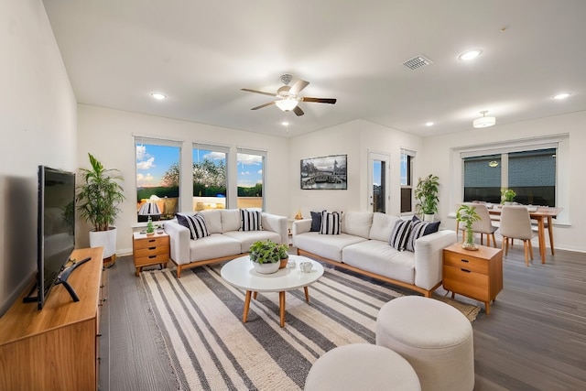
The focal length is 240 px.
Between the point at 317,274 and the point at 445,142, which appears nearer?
the point at 317,274

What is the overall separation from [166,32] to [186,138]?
2.85 metres

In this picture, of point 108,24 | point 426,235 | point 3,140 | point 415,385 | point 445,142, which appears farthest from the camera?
point 445,142

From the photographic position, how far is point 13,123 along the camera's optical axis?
1349 mm

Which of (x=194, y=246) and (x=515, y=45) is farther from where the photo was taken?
(x=194, y=246)

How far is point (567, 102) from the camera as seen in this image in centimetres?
392

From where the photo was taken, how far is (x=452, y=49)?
2426 millimetres

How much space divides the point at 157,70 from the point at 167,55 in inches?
16.9

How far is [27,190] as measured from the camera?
5.10ft

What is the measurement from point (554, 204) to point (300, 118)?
5538mm

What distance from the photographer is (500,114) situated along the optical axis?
180 inches

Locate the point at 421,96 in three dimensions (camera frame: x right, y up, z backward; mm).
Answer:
(1970, 1514, -3658)

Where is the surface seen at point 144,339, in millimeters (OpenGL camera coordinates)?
(-1230, -1189, -1976)

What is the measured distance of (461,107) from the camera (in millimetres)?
4176

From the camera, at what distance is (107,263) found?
3736mm

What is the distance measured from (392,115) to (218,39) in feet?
11.6

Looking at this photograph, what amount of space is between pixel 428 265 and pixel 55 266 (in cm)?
304

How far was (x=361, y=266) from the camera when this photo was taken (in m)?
3.07

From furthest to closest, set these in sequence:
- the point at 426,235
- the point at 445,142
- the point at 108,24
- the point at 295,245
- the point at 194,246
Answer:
the point at 445,142
the point at 295,245
the point at 194,246
the point at 426,235
the point at 108,24

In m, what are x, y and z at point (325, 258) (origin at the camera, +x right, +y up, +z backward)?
(0.49, -0.95, -3.58)

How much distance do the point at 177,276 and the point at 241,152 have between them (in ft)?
10.5

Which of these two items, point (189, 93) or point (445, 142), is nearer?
point (189, 93)

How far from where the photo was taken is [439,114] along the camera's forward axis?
15.0 feet
